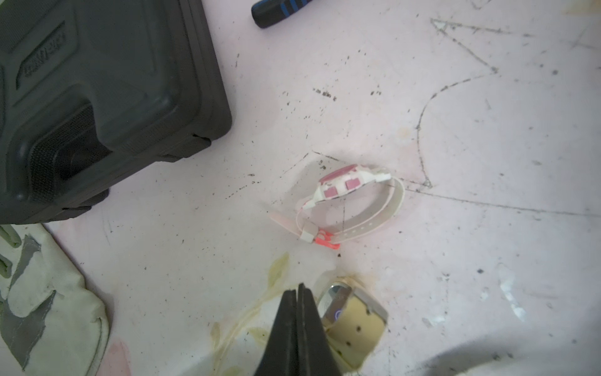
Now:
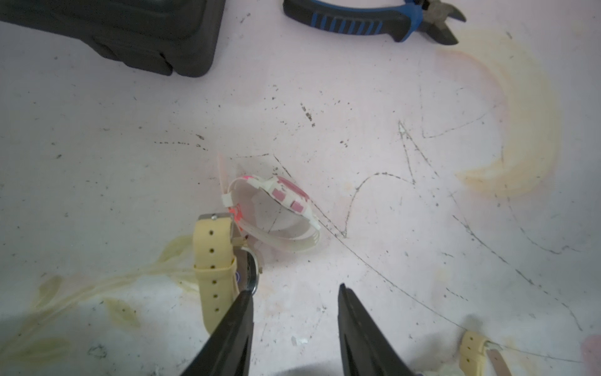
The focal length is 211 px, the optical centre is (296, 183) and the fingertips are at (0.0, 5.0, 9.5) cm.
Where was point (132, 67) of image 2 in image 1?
[189, 156]
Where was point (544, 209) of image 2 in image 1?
out of view
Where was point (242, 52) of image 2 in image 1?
[247, 87]
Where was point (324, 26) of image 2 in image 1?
[297, 6]
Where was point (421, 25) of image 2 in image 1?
out of view
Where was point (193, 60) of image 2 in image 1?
[214, 123]
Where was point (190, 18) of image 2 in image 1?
[191, 96]
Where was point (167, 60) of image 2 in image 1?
[201, 136]
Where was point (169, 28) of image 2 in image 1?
[183, 114]
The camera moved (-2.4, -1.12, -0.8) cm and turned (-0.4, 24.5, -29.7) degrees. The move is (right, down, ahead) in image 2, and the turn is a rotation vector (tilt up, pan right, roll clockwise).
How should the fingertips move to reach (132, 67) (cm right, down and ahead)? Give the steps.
Same point in image 1: (189, 156)
Lens distortion: small
Corrected for the turn = (189, 156) rotated by (0.4, -24.5, 29.7) degrees = (83, 47)
Parallax in x = 83 - 132 = -49 px
Pixels from centre = 83 - 296 = -213 px
Depth = (focal length * move right - pixels from centre * move ahead) / parallax = (211 * (-2.4) - (-213) * (-0.8)) / (-49) = (-506.4 - 170.4) / (-49) = -676.8 / (-49) = 13.8 cm
Right of the camera ≈ -10.8 cm
Down from the camera ≈ -7.1 cm
Offset = (right, down, depth) - fingertips = (-10.8, -7.1, 13.8) - (0.0, 5.0, 9.5) = (-10.8, -12.1, 4.3) cm
Between the fingers? no
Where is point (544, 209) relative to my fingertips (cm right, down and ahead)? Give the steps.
Same point in image 1: out of view, so can't triangulate
Depth by eye ≈ 19.0 cm
Right of the camera = (x - centre x) * depth / focal length = (544 - 296) * 19.0 / 211 = 22.3 cm
Down from the camera = (y - centre y) * depth / focal length = (209 - 183) * 19.0 / 211 = 2.3 cm
Offset = (right, down, depth) - fingertips = (22.3, 2.3, 19.0) - (0.0, 5.0, 9.5) = (22.3, -2.7, 9.5) cm
Between the fingers? no
